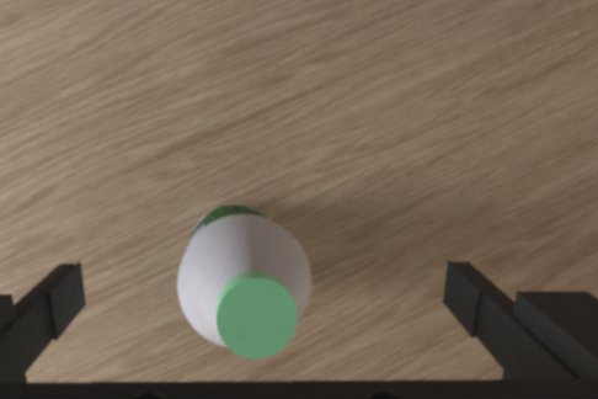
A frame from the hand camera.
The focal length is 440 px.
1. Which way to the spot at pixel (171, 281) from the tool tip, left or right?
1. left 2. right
1
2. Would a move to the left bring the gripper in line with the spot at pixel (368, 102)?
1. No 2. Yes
1
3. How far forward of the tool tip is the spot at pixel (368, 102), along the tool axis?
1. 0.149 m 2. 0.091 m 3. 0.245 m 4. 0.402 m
3
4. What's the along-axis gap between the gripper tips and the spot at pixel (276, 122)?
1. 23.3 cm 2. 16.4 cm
1
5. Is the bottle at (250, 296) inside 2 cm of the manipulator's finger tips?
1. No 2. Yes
1
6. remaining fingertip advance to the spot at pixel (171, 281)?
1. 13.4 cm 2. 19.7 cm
2
